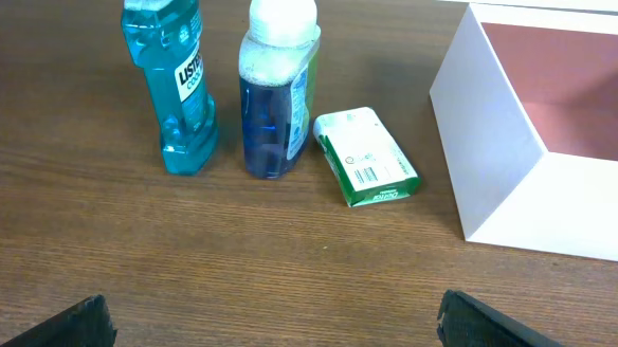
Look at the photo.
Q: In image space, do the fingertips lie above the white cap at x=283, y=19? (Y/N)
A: N
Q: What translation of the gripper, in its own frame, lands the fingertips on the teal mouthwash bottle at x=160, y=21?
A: left 6.6 centimeters, up 7.3 centimeters and forward 14.0 centimeters
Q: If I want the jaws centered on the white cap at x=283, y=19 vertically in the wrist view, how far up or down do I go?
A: up 7.4 centimeters
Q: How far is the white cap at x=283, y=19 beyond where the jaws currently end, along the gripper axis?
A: approximately 15.7 centimeters
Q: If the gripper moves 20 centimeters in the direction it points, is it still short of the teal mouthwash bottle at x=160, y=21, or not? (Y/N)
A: N
